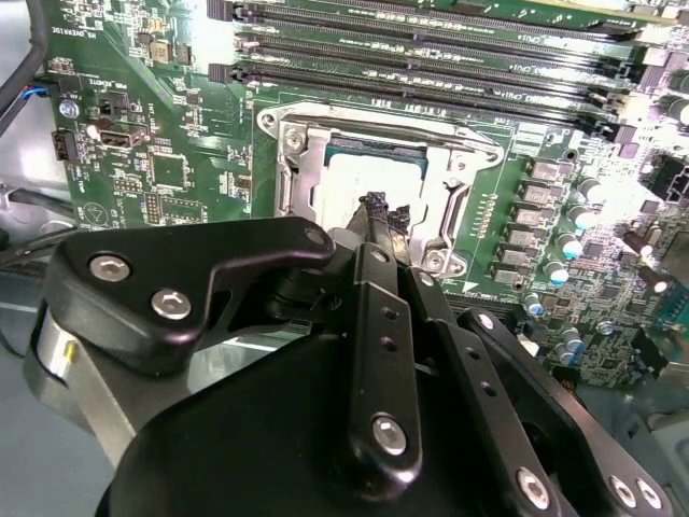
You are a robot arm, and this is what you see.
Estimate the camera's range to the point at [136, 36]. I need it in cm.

roughly 16.7 cm

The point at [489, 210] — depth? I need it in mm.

roughly 189 mm

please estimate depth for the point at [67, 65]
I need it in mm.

roughly 175 mm

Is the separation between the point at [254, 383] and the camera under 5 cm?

no

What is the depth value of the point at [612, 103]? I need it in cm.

roughly 15.0 cm

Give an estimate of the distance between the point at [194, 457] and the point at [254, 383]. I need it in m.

roughly 0.017 m

